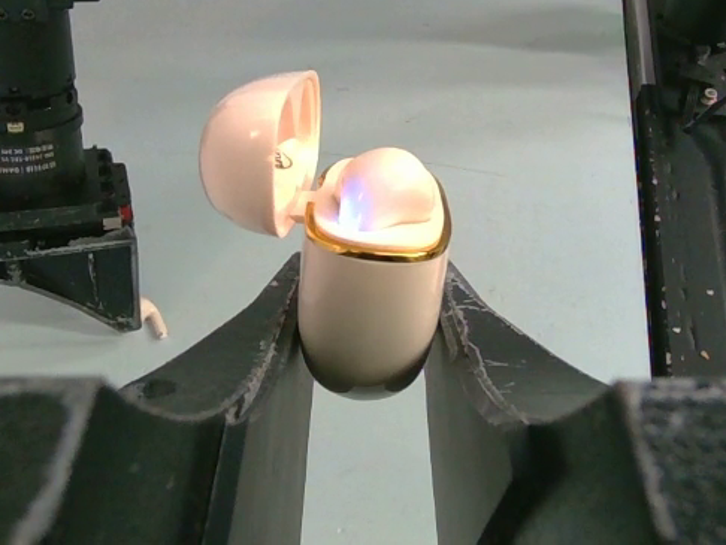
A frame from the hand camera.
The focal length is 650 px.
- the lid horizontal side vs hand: left
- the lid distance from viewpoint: 4in
